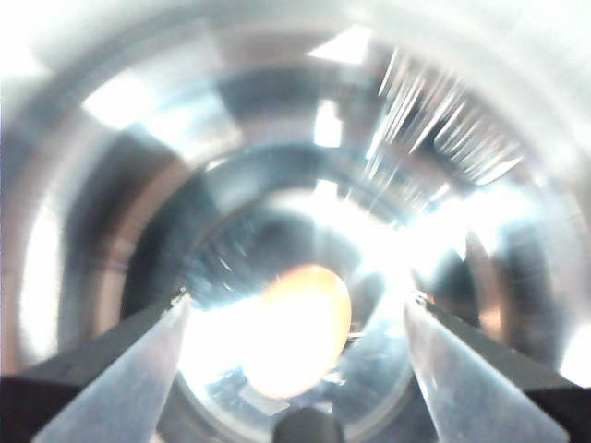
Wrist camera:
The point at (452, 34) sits 22 cm from the camera.
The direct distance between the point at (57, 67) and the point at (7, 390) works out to 15 cm.
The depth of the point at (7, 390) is 6 cm.
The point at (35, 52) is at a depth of 16 cm.
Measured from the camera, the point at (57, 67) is 17 cm away.
